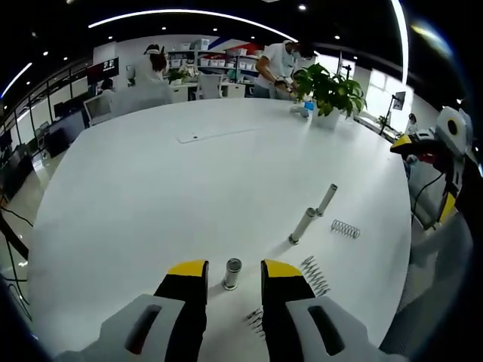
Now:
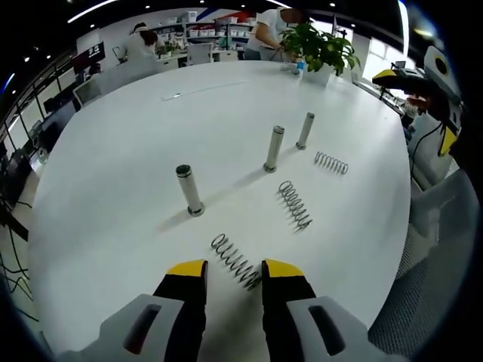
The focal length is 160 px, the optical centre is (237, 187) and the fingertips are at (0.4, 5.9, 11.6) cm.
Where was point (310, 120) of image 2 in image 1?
[333, 191]
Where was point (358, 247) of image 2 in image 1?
[363, 302]
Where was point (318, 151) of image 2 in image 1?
[334, 219]
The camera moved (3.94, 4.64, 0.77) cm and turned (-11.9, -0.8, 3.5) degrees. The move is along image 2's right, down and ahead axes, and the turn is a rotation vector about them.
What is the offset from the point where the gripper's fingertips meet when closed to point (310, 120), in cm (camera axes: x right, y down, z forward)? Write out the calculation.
In image 1: (333, 191)
Lens distortion: too large to triangulate
Estimated depth ~ 18.6 cm
Right of the camera ~ 9.8 cm
Down from the camera ~ -9.1 cm
From the fingertips = (right, down, depth) - fingertips = (9.8, -9.1, 18.6) - (0.4, 5.9, 11.6) = (9.4, -15.0, 7.0) cm
Would the fingertips close on that exact spot? no
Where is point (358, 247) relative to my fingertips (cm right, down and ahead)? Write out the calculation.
In image 1: (363, 302)
Lens distortion: too large to triangulate
Estimated depth ~ 12.9 cm
Right of the camera ~ 13.4 cm
Down from the camera ~ 6.7 cm
From the fingertips = (right, down, depth) - fingertips = (13.4, 6.7, 12.9) - (0.4, 5.9, 11.6) = (13.0, 0.8, 1.3) cm
Would the fingertips close on that exact spot? no
